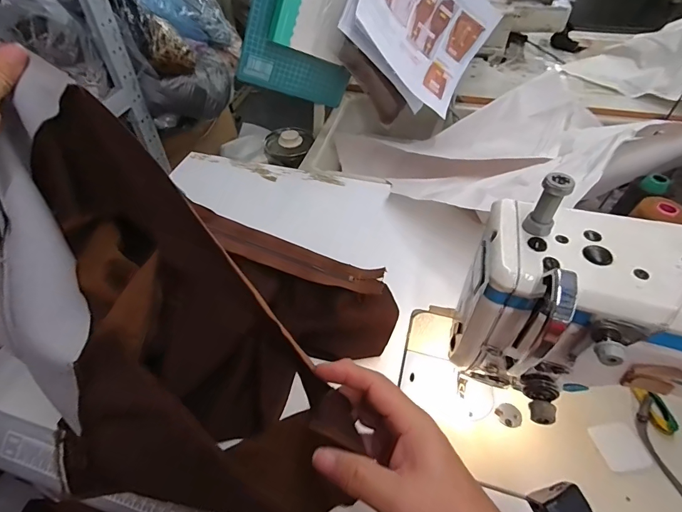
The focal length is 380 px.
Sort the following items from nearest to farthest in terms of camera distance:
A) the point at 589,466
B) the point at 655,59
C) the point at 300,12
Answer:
the point at 589,466
the point at 300,12
the point at 655,59

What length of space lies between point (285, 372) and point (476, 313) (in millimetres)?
221

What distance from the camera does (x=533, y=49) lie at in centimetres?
111.3

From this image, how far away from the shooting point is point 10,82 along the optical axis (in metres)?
0.286

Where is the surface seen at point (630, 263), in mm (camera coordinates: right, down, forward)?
(178, 5, 242)

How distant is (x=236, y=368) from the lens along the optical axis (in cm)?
39.2

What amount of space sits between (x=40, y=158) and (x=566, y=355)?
0.431m

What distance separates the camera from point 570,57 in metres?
1.067

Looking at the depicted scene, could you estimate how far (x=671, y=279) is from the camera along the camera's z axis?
232mm

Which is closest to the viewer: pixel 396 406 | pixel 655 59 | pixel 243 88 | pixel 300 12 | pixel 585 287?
pixel 585 287

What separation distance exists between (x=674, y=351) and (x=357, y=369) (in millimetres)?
195

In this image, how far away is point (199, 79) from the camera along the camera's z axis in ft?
4.419

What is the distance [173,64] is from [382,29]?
0.939 meters

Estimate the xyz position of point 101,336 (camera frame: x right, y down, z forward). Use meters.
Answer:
(-0.215, 0.072, 0.337)

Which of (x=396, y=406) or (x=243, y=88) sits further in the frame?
(x=243, y=88)

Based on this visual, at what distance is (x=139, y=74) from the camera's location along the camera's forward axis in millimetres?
1214

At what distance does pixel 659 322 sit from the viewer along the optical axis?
0.709 ft

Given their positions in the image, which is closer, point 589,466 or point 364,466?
point 364,466

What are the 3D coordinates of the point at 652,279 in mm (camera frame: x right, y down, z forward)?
(185, 14, 234)

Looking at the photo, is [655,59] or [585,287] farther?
[655,59]

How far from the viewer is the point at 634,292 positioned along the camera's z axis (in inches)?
8.99

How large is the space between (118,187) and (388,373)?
1.079ft

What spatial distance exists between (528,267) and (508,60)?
104.0cm
